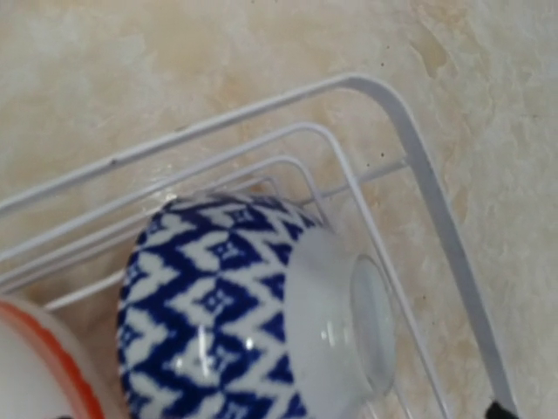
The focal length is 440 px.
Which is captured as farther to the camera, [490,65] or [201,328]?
[490,65]

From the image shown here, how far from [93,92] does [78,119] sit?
1.7 centimetres

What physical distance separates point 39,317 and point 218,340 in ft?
0.204

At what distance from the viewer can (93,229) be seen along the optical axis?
21.3 centimetres

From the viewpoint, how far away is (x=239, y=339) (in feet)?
0.365

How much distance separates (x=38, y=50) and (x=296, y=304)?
0.194 metres

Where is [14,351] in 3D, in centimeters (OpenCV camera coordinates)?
(-7.4, 4.0, 11.3)

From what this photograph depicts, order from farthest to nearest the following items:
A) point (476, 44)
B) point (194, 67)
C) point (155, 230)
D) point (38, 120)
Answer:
point (476, 44), point (194, 67), point (38, 120), point (155, 230)

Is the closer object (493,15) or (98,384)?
(98,384)

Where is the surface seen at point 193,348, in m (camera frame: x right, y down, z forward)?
(-0.021, 0.036, 0.110)

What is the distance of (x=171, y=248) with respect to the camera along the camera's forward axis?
0.415 feet

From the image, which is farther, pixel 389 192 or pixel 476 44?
pixel 476 44

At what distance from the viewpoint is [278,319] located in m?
0.116

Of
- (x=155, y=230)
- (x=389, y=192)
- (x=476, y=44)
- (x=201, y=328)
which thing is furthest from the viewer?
(x=476, y=44)

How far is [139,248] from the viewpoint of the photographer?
0.424 feet

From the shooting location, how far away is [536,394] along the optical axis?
30.0 centimetres

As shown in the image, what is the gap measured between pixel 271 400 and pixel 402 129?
3.76 inches

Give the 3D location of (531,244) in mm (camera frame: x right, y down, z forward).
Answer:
(196, 27, 311)

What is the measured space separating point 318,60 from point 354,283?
0.175m

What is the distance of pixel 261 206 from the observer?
14.2cm

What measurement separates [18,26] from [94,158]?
3.38 inches

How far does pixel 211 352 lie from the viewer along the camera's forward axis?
0.110 metres

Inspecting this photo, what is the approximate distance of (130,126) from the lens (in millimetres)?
224
